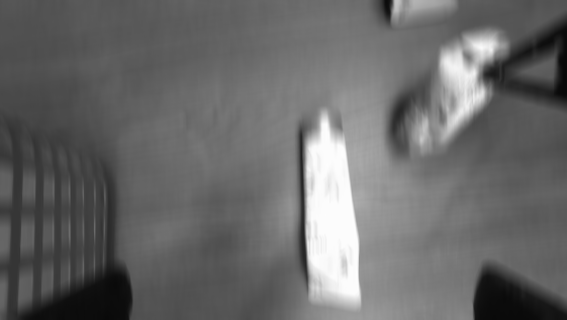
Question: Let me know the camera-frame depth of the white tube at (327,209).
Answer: 35.4 centimeters

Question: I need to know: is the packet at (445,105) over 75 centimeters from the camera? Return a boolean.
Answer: false

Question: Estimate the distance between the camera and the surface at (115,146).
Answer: 41.4 centimeters

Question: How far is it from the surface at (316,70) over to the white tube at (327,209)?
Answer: 18.3 centimeters

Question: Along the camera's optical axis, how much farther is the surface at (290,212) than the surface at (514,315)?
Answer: 32.7 centimeters

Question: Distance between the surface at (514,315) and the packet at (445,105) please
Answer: 27.9 centimeters

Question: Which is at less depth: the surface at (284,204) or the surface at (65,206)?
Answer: the surface at (65,206)

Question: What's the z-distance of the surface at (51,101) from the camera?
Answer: 42.4 centimeters

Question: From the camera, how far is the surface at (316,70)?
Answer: 42.5 centimeters

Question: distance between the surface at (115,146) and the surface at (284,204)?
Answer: 22.1 centimeters

